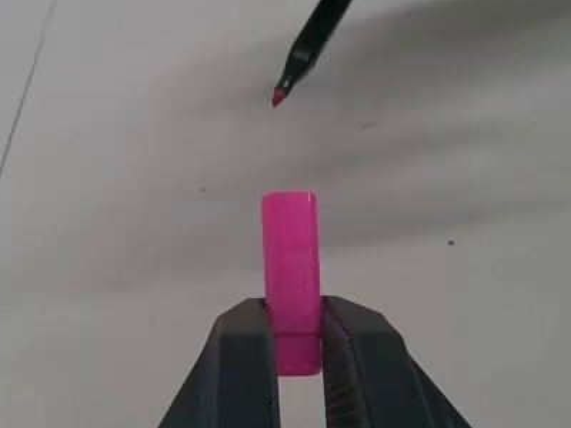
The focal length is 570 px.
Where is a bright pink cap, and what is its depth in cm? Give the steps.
Pixel: (289, 211)
Edge pixels: (288, 191), (295, 375)
Span in the image = √((295 − 288)² + (375 − 191)²) = 184 px
True span ≈ 3.2 cm
Depth = focal length × true span ÷ span in the image = 570 × 3.2 ÷ 184 = 9.9 cm
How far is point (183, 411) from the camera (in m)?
0.071
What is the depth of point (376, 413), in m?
0.066
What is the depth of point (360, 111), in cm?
25.3
